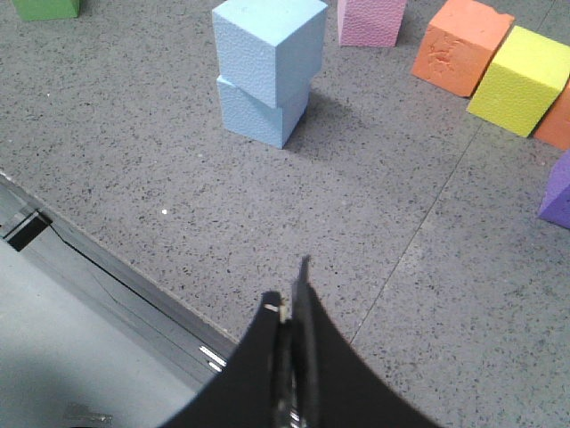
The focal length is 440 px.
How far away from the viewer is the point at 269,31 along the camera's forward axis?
11.77 inches

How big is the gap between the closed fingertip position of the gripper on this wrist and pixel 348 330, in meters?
0.205

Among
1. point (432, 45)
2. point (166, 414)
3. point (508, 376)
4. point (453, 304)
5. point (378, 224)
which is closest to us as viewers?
point (508, 376)

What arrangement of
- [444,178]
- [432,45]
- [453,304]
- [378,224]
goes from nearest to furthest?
[453,304] < [378,224] < [444,178] < [432,45]

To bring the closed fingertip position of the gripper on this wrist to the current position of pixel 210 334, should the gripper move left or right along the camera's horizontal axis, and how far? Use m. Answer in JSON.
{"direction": "left", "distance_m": 0.058}

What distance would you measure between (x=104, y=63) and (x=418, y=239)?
349 millimetres

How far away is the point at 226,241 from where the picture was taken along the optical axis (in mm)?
344

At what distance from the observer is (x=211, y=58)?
458 mm

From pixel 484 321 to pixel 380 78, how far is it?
0.252 metres

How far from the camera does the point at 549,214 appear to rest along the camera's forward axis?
13.93 inches

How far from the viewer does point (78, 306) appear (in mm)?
1189

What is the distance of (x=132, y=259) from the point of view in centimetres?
33.4

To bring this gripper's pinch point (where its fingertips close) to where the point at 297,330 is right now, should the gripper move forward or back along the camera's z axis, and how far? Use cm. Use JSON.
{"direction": "back", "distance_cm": 2.2}

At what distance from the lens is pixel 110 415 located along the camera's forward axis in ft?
3.429

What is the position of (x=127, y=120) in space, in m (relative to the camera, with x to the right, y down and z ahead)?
(-0.143, -0.077, 0.408)

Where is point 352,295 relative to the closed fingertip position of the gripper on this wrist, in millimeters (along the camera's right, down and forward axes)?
(48, 35, 205)

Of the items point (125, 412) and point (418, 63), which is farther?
point (125, 412)

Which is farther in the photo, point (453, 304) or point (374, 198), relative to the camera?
point (374, 198)

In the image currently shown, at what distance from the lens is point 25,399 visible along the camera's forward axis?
106.1cm

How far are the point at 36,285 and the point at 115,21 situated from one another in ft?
3.224

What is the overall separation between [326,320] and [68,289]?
4.214ft

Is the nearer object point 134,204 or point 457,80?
point 134,204

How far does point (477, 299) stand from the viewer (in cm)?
32.3

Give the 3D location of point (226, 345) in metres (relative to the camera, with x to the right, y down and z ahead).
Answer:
(-0.041, 0.105, 0.326)

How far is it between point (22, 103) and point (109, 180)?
0.131 meters

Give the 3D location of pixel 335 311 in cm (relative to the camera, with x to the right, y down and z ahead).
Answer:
(3.8, 7.7, 31.5)

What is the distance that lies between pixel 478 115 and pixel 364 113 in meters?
0.108
